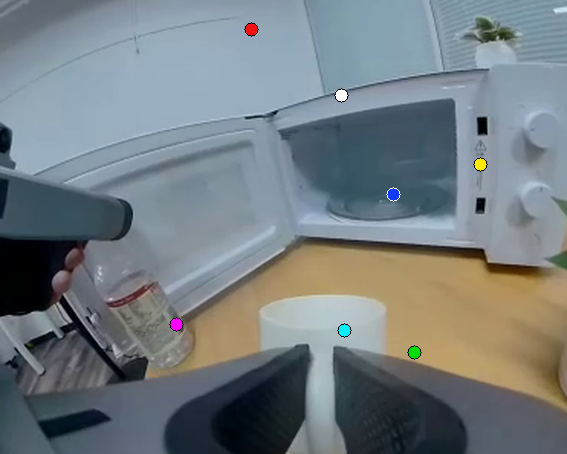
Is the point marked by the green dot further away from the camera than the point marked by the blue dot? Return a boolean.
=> false
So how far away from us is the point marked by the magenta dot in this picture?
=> approximately 10.3 in
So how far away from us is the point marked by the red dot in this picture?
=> approximately 62.9 in
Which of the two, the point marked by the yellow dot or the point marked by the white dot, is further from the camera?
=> the point marked by the white dot
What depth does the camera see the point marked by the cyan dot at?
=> approximately 4.4 in
